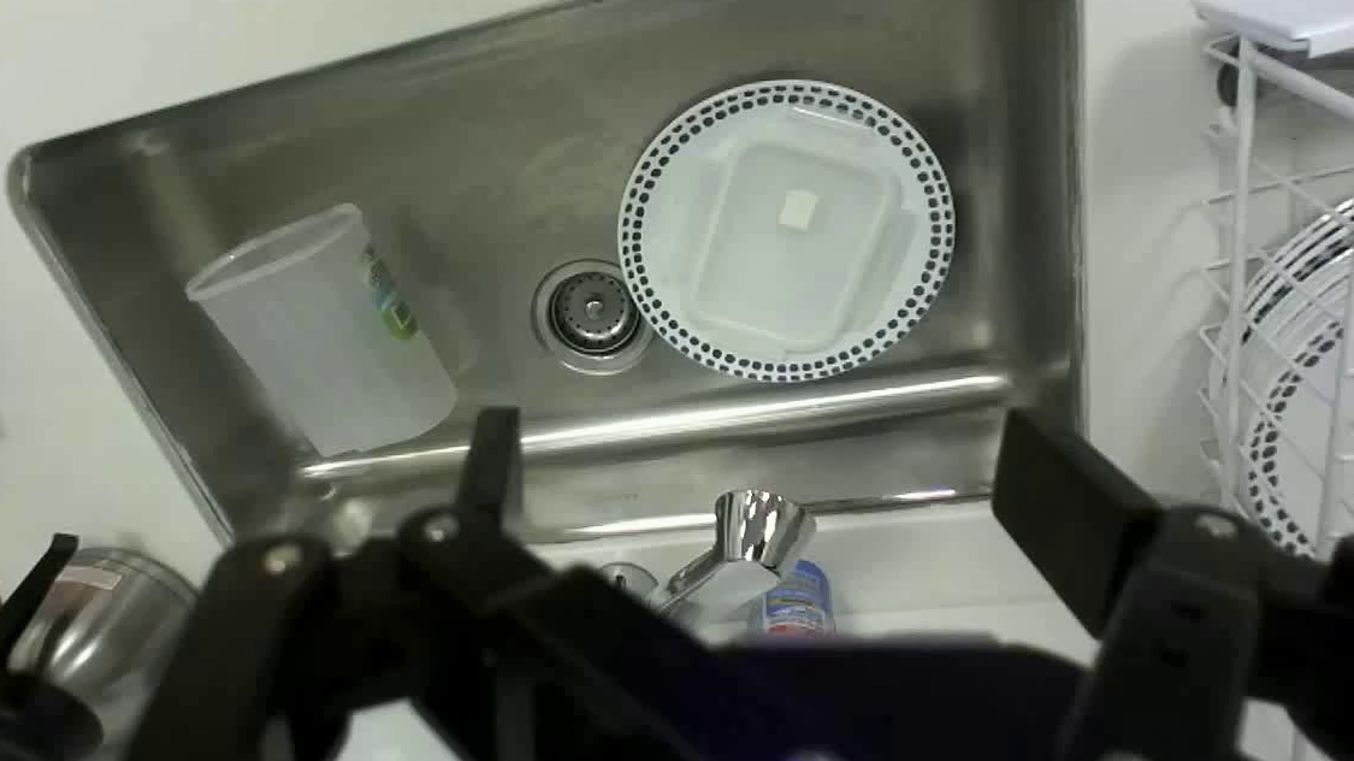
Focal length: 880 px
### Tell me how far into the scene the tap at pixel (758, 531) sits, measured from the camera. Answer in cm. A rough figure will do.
50 cm from the camera.

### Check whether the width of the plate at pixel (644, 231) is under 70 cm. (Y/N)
Y

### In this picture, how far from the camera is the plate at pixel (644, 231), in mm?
Close to 750 mm.

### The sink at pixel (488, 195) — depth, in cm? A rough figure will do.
It's roughly 76 cm from the lens.

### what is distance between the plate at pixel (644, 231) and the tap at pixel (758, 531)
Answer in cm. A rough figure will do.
About 33 cm, straight-line.

